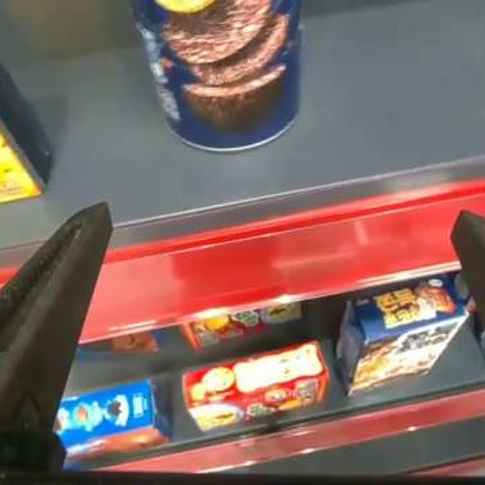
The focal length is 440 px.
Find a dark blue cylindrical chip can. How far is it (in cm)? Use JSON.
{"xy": [220, 68], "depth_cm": 16.1}
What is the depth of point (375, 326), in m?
0.399
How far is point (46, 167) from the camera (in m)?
0.198
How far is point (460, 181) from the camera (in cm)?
18.8
